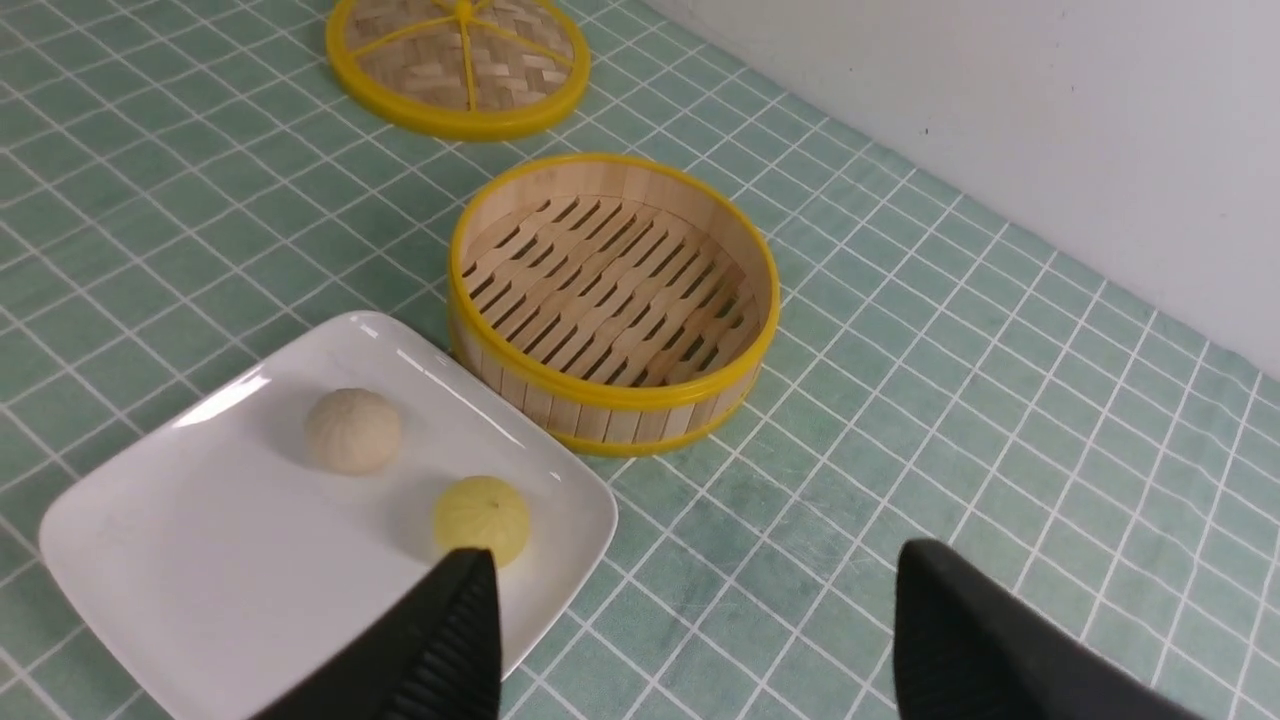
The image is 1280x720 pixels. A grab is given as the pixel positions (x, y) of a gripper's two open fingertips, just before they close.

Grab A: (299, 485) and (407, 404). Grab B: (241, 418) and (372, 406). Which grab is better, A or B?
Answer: A

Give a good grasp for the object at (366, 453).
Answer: [[288, 451], [418, 436]]

